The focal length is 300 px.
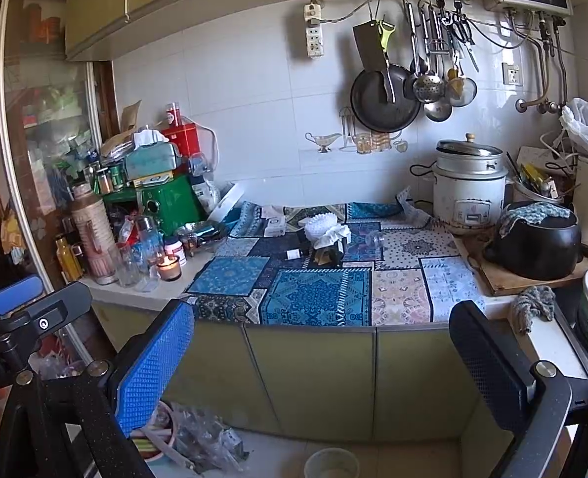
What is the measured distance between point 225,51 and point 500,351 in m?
1.219

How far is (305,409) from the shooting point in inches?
35.06

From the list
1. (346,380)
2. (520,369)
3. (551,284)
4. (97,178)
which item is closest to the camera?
(520,369)

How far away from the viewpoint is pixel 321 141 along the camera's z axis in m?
1.057

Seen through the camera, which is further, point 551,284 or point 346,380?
point 346,380

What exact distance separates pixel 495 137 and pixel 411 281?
67.1 centimetres

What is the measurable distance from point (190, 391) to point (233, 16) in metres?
1.432

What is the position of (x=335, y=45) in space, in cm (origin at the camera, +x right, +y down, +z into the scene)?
(13.1, -66.3, 88.9)

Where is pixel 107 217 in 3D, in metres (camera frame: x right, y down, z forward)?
(-0.628, -0.060, 0.883)

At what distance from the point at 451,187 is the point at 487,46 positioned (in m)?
0.559

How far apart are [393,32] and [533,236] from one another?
77.1 centimetres

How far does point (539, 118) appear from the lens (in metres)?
0.793

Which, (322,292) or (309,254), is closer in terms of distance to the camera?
(322,292)

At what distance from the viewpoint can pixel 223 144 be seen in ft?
3.769

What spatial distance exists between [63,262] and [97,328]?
0.392 m

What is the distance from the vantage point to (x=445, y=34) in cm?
71.3

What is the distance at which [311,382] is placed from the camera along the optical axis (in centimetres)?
81.2

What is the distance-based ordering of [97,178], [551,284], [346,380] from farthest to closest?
1. [97,178]
2. [346,380]
3. [551,284]

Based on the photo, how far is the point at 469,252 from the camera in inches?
29.59

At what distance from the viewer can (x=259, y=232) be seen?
1.120 metres

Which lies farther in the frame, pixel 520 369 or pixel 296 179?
pixel 296 179

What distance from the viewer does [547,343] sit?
0.400 metres

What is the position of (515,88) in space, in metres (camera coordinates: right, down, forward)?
(0.790, -0.532, 0.778)
